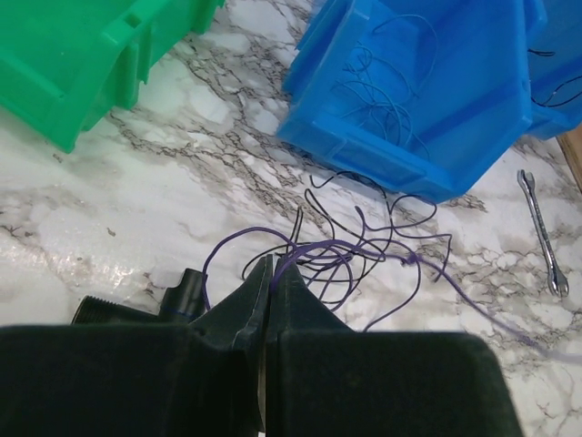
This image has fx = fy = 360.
How far back from the lens is the point at (x=178, y=48)?
A: 101.9 cm
B: 26.2 cm
C: 51.7 cm
Answer:
B
how far the point at (x=496, y=96) from the point at (x=81, y=279)
A: 30.6 cm
B: 10.1 cm
C: 17.6 cm
Answer:
A
How far does the point at (x=423, y=308) lie from the point of view of this shot?
A: 30.6 cm
B: 55.6 cm
C: 183.3 cm
D: 100.9 cm
Answer:
A
